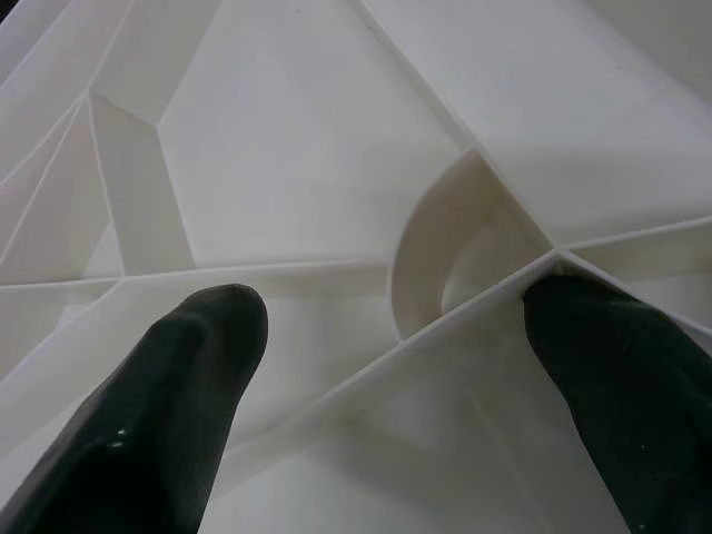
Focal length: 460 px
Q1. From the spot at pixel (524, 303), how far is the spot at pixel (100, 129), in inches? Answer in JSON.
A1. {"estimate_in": 8.3}

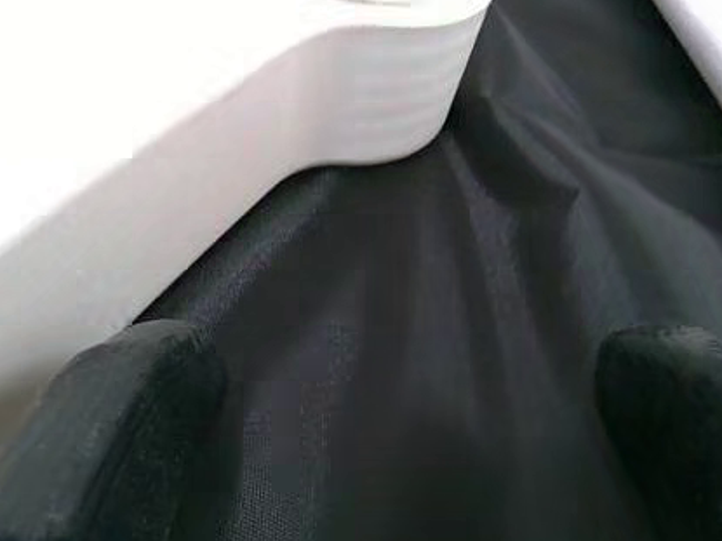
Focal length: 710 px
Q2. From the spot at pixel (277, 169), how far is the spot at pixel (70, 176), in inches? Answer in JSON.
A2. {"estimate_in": 1.8}

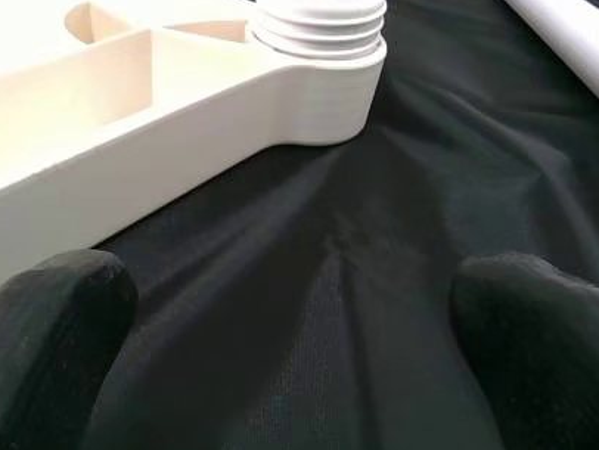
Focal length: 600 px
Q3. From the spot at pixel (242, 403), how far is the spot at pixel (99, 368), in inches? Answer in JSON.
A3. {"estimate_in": 2.5}

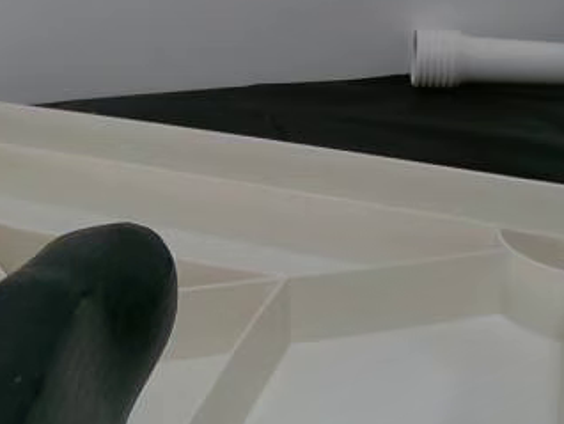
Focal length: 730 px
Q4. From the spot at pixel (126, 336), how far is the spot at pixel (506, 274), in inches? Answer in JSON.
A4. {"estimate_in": 8.6}

